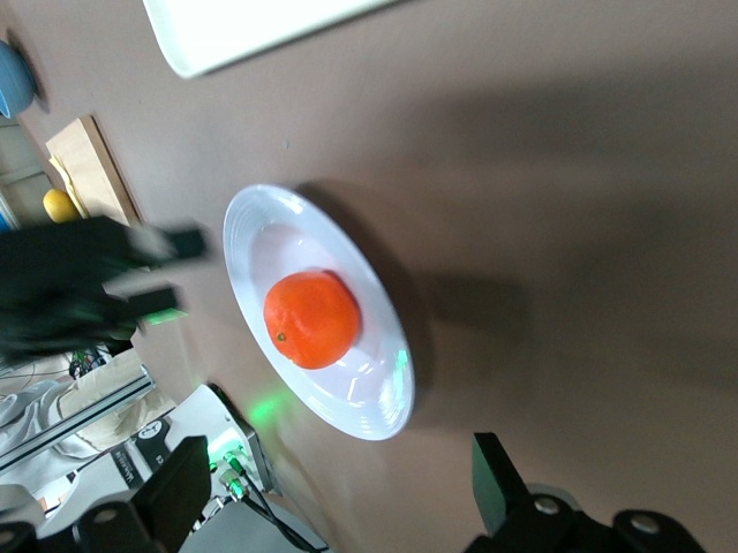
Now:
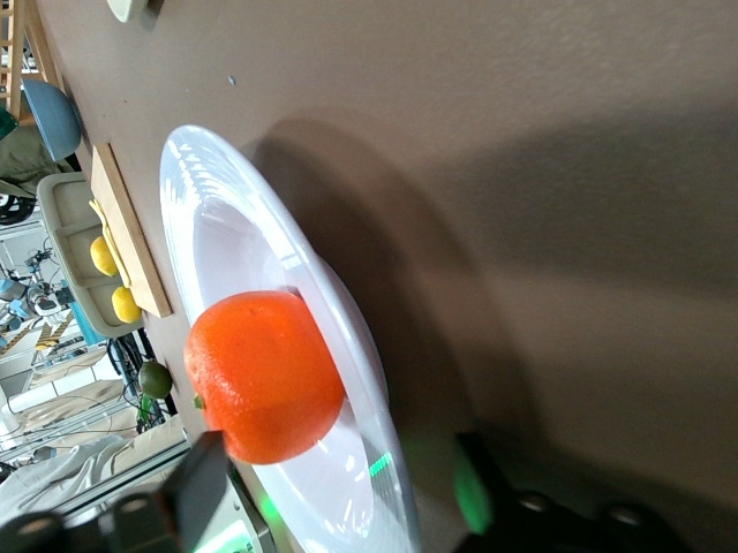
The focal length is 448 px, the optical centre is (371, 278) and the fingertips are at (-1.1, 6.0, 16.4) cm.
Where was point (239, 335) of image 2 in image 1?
[305, 300]
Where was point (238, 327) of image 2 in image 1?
[304, 296]
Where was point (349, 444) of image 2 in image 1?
[362, 357]
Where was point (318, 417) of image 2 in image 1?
[345, 344]
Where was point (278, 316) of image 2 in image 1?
[325, 290]
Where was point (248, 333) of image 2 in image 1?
[310, 299]
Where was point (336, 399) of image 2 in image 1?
[358, 333]
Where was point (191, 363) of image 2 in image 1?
[276, 315]
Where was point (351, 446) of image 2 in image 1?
[363, 358]
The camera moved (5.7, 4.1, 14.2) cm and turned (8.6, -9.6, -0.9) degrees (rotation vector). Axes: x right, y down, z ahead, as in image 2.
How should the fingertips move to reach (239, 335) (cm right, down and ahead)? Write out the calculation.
Match in image 1: (305, 300)
Lens distortion: small
Corrected for the turn = (305, 300) rotated by (-8.6, 9.6, 0.9) degrees = (379, 368)
Shift in x = 379 − 239 = 140 px
Pixels from centre = 379 − 371 = 8 px
Depth = (focal length × move right − pixels from centre × move ahead) ÷ shift = (448 × 5.7 − 8 × 14.2) ÷ 140 = (2553.6 − 113.6) ÷ 140 = 2440 ÷ 140 = 17.4 cm
Right of the camera = (x − centre x) × depth ÷ focal length = (239 − 371) × 17.4 ÷ 448 = -5.1 cm
Down from the camera = (y − centre y) × depth ÷ focal length = (335 − 278) × 17.4 ÷ 448 = 2.2 cm
Offset = (right, down, depth) − fingertips = (-5.1, 2.2, 17.4) − (-1.1, 6.0, 16.4) = (-4.0, -3.8, 1.0) cm
Would the fingertips close on that exact spot? no
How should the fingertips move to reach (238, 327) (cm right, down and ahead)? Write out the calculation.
Match in image 1: (304, 296)
Lens distortion: small
Corrected for the turn = (304, 296) rotated by (-8.6, 9.6, 0.9) degrees = (378, 363)
Shift in x = 378 − 238 = 140 px
Pixels from centre = 378 − 371 = 7 px
Depth = (focal length × move right − pixels from centre × move ahead) ÷ shift = (448 × 5.7 − 7 × 14.2) ÷ 140 = (2553.6 − 99.4) ÷ 140 = 2454.2 ÷ 140 = 17.5 cm
Right of the camera = (x − centre x) × depth ÷ focal length = (238 − 371) × 17.5 ÷ 448 = -5.2 cm
Down from the camera = (y − centre y) × depth ÷ focal length = (327 − 278) × 17.5 ÷ 448 = 1.9 cm
Offset = (right, down, depth) − fingertips = (-5.2, 1.9, 17.5) − (-1.1, 6.0, 16.4) = (-4.1, -4.1, 1.1) cm
Would the fingertips close on that exact spot? no
